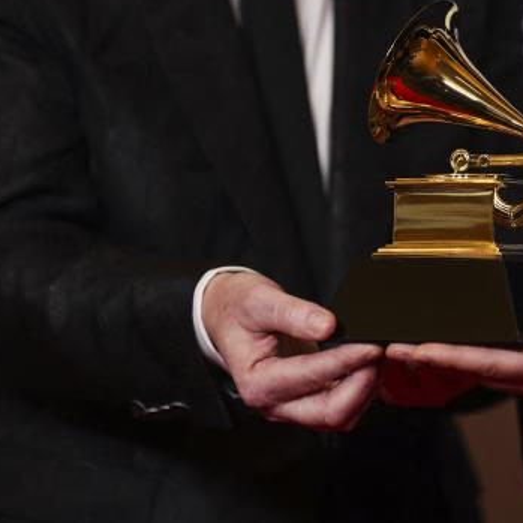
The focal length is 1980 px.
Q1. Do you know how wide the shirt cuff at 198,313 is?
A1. about 0.2 feet

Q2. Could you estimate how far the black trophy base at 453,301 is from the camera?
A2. about 4.4 feet

